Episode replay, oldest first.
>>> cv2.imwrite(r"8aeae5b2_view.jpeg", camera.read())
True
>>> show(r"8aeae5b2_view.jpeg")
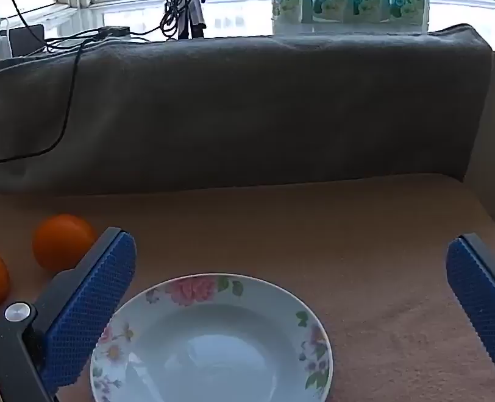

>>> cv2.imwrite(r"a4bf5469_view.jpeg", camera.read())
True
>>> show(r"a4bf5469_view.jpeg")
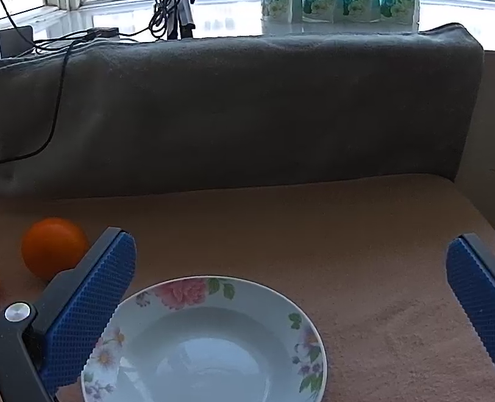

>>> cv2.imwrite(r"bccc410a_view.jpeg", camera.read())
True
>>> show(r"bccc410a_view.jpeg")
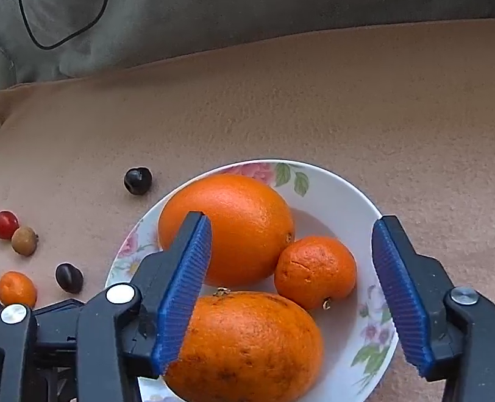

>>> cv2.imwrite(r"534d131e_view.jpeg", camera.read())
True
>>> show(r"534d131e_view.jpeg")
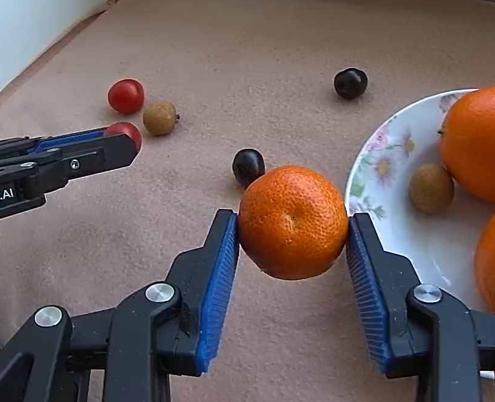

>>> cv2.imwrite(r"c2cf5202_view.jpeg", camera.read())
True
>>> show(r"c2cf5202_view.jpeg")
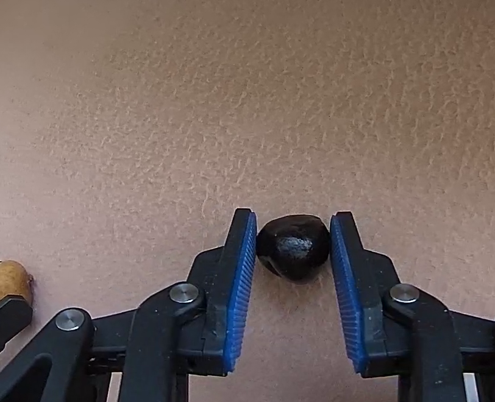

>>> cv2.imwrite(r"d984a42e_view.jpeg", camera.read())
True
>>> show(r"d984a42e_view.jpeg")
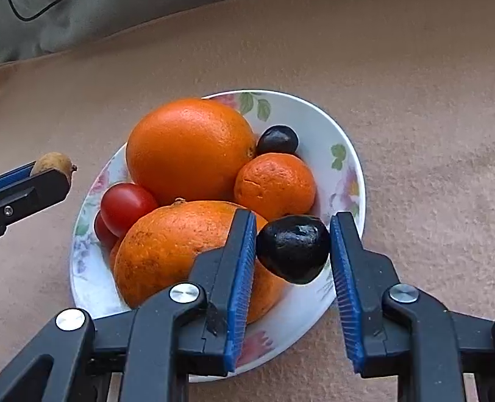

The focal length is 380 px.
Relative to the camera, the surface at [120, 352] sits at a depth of 7.4 centimetres.
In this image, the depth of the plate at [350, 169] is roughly 17.9 centimetres.
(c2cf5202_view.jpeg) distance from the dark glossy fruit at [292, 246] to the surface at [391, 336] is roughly 5.3 centimetres
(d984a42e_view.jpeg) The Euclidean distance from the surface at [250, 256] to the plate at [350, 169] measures 9.3 centimetres.
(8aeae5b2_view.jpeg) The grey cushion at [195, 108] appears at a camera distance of 39.7 centimetres.
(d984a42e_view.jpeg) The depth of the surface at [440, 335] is 6.7 centimetres.
